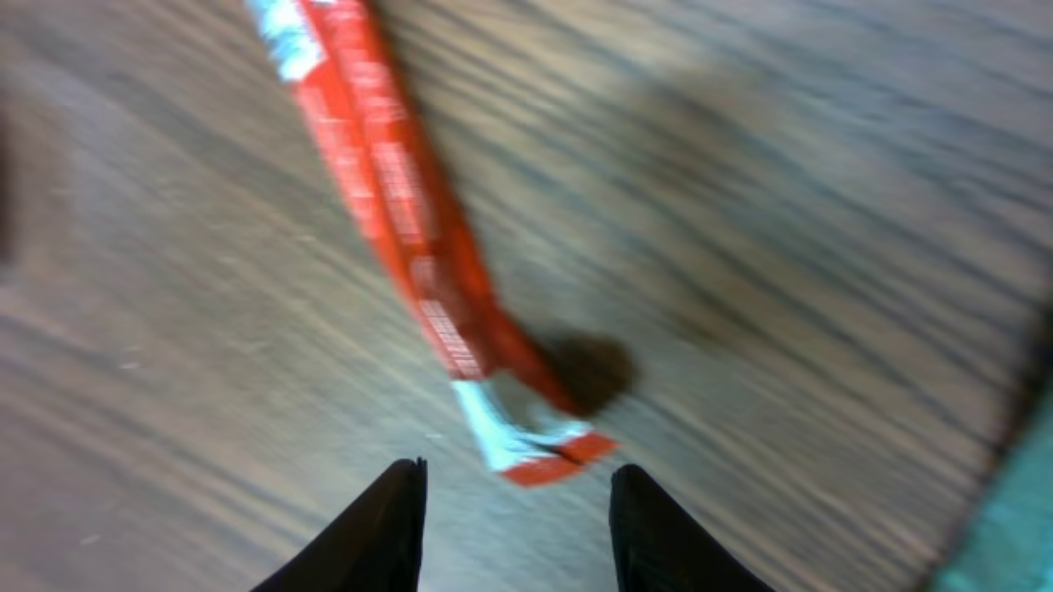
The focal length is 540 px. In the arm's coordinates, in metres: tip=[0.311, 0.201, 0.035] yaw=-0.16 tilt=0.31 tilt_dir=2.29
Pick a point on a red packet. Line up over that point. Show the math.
Red packet: at (538, 444)
Going straight down, the gripper lands at: (546, 432)
Error right in the picture ≈ -0.001 m
Error up in the picture ≈ -0.004 m
Picture right, in the arm's axes = (cos(yaw), sin(yaw)) = (cos(-0.16), sin(-0.16)) = (0.987, -0.159)
Picture up, in the arm's axes = (-sin(yaw), cos(yaw)) = (0.159, 0.987)
Move = error right × picture right + error up × picture up = -0.001 × (0.987, -0.159) + (-0.004) × (0.159, 0.987) = (-0.002, -0.004) m
New position = tip + move = (0.311, 0.201) + (-0.002, -0.004) = (0.309, 0.197) m
Distance to move = √((-0.002)² + (-0.004)²) = 0.004 m
Lined up before the move (within 0.02 m)? 0.004 < 0.02, so yes
